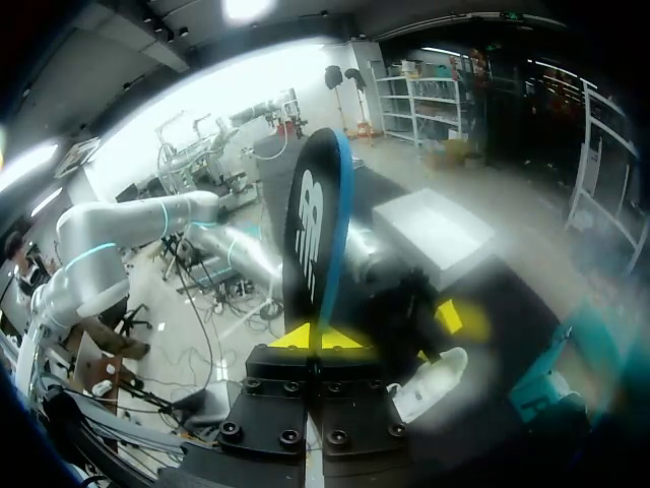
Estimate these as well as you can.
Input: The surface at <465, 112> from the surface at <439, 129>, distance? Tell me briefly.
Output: Looks like 2.7 feet.
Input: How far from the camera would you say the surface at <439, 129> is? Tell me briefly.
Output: 9.9 feet or so.
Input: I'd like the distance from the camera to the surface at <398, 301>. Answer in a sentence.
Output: I'd estimate 1.0 feet.
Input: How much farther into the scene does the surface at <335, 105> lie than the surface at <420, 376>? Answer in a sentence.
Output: The surface at <335, 105> is 11.9 feet farther back.
